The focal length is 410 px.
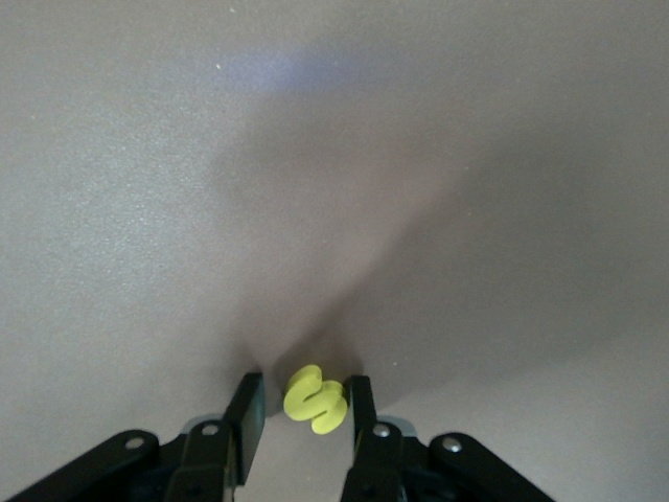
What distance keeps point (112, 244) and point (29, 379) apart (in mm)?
65

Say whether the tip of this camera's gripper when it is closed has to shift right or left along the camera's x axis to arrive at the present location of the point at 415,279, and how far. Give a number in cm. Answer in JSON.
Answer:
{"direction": "right", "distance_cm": 4.0}

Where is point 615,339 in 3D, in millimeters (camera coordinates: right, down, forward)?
(112, 35, 162)

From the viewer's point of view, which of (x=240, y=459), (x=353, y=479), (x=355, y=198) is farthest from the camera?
(x=355, y=198)

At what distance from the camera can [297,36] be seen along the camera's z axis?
0.429 ft

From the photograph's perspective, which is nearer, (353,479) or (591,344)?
(353,479)

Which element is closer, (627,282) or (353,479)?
(353,479)

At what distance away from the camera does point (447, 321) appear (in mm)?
156

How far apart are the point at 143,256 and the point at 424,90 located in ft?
0.375

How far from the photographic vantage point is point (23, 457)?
161 mm

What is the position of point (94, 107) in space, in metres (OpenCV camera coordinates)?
(-0.080, -0.048, 0.133)

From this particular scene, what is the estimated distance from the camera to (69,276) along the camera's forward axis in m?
0.145

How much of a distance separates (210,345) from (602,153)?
0.161m

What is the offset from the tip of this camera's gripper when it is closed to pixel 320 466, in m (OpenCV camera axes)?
(0.004, 0.030, 0.005)

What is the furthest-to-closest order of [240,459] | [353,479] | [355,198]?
[355,198], [240,459], [353,479]

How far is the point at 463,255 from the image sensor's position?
0.493ft

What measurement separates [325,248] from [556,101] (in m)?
0.095

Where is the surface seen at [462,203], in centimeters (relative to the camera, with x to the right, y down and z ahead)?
(4.5, -1.8, 14.6)

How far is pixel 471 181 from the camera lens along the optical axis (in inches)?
5.68

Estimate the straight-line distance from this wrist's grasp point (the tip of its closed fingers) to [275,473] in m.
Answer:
0.036

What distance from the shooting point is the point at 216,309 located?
150 millimetres

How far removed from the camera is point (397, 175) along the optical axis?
0.143m

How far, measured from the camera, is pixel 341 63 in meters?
0.133

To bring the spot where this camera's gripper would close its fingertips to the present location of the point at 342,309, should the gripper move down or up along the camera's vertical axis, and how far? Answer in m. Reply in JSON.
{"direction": "up", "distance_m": 0.039}

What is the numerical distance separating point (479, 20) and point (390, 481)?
139 millimetres

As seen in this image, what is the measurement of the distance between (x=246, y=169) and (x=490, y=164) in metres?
0.086

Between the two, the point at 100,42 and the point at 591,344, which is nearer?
the point at 100,42
